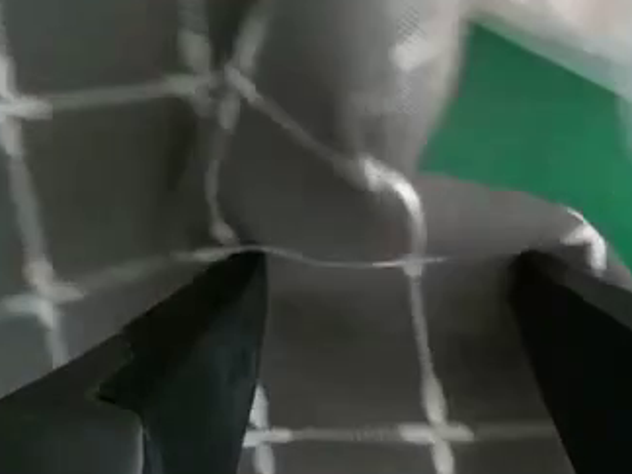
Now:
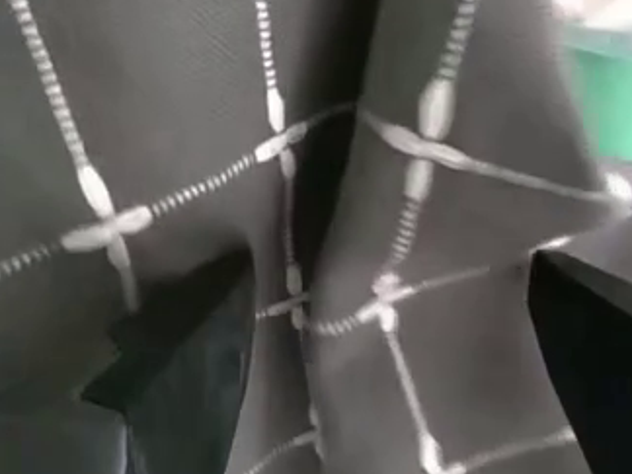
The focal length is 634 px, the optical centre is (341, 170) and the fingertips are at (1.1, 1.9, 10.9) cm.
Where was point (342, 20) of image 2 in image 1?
out of view
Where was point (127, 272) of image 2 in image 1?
[18, 160]
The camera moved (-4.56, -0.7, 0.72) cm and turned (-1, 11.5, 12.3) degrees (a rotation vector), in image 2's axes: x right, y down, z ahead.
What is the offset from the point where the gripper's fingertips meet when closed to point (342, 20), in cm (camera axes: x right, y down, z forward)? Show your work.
In image 1: out of view, so can't triangulate
Depth ≈ 9.4 cm
Right of the camera = (x − centre x) × depth / focal length = (342 − 341) × 9.4 / 634 = 0.0 cm
Down from the camera = (y − centre y) × depth / focal length = (20 − 170) × 9.4 / 634 = -2.2 cm
Offset = (right, down, depth) − fingertips = (0.0, -2.2, 9.4) − (1.1, 1.9, 10.9) = (-1.1, -4.1, -1.5) cm
Is that point where the fingertips would close? no
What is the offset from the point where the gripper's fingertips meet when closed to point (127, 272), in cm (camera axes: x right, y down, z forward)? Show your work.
In image 1: (18, 160)
Lens distortion: small
Corrected for the turn = (18, 160) rotated by (1, -11.5, -12.3) degrees = (-157, 240)
Shift in x = -157 − 127 = -284 px
Pixels from centre = -157 − 341 = -498 px
Depth = (focal length × move right − pixels from centre × move ahead) / shift = (634 × (-4.56) − (-498) × 0.72) / (-284) = (-2891.04 − (-358.56)) / (-284) = -2532.48 / (-284) = 8.9 cm
Right of the camera = (x − centre x) × depth / focal length = (127 − 341) × 8.9 / 634 = -3.0 cm
Down from the camera = (y − centre y) × depth / focal length = (272 − 170) × 8.9 / 634 = 1.4 cm
Offset = (right, down, depth) − fingertips = (-3.0, 1.4, 8.9) − (1.1, 1.9, 10.9) = (-4.1, -0.5, -2.0) cm
Is that point where the fingertips would close? maybe
